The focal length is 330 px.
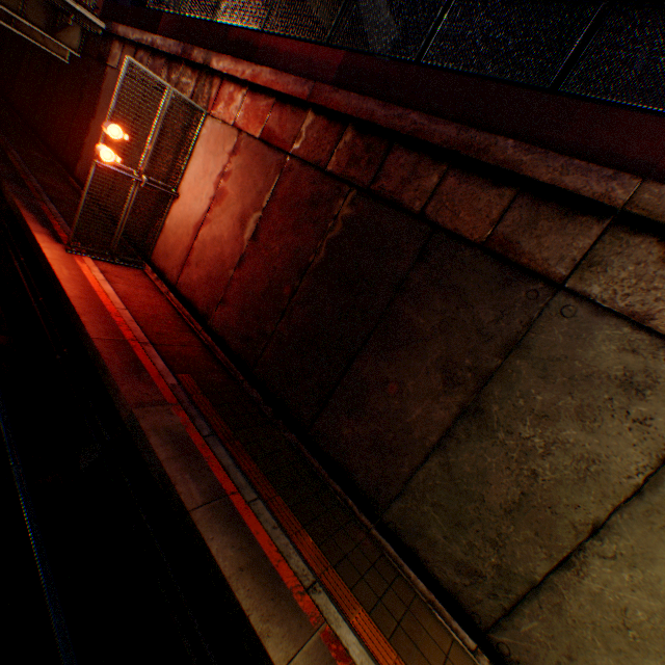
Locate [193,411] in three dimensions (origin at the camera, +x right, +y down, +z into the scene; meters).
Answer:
(-2.50, 1.43, 5.99)

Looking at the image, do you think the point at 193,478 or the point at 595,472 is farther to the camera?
the point at 193,478

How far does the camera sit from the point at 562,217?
450 cm

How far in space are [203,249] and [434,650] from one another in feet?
30.6

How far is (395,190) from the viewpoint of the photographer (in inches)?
233

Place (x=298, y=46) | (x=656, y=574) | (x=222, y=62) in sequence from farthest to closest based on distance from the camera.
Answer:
(x=222, y=62), (x=298, y=46), (x=656, y=574)

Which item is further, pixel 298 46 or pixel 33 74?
pixel 33 74

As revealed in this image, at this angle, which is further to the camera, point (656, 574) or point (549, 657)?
point (549, 657)

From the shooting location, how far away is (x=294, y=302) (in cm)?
710

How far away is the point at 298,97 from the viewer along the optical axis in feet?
23.4

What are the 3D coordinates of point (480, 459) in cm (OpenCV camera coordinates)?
(218, 188, 491)

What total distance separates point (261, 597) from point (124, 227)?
9690 millimetres

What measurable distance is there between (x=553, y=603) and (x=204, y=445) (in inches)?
212

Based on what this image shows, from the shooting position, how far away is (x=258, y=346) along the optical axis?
764 cm

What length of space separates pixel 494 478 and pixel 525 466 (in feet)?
1.53

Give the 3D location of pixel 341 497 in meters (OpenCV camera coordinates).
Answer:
(0.16, 2.98, 6.01)

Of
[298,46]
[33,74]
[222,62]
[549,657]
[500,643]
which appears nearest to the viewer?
[549,657]

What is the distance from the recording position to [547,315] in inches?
179

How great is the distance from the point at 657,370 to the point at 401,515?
13.3 ft

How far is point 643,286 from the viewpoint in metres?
4.00

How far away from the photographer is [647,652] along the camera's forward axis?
3.81 metres

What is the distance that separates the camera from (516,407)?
4.70 meters

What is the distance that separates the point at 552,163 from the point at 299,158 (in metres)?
4.85
